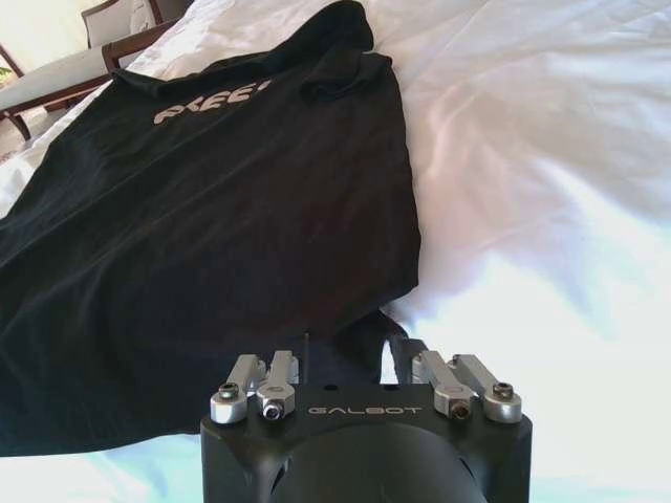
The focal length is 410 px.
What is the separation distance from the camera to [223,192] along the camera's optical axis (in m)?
0.370

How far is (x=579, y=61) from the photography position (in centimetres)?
35.1

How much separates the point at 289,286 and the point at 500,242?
137mm

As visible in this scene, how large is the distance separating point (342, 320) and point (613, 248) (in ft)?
0.517

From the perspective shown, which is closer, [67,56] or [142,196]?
[142,196]

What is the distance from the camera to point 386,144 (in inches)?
14.04

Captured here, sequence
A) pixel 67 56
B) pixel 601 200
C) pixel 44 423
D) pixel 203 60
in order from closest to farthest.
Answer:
pixel 601 200, pixel 44 423, pixel 203 60, pixel 67 56

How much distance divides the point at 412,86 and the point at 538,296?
0.289 meters

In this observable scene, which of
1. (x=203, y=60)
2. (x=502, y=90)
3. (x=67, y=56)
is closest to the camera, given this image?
(x=502, y=90)

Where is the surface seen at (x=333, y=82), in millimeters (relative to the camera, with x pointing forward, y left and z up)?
(472, -4, 198)

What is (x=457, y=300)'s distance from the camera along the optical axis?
0.244 meters

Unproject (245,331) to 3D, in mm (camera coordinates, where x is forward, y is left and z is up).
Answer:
(272, 56, -52)

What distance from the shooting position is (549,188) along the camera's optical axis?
264 mm

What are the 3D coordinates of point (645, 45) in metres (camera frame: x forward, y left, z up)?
(0.326, -0.252, 0.166)

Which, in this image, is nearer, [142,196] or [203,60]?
[142,196]

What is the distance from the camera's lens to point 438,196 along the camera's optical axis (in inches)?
11.42

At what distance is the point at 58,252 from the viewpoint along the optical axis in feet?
1.269

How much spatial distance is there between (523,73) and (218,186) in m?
0.298

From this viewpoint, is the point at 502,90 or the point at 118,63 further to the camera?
the point at 118,63

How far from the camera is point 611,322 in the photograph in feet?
0.685

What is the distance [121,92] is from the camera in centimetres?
67.9

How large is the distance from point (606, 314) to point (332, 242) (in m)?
0.167

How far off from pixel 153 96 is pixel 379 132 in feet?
1.490
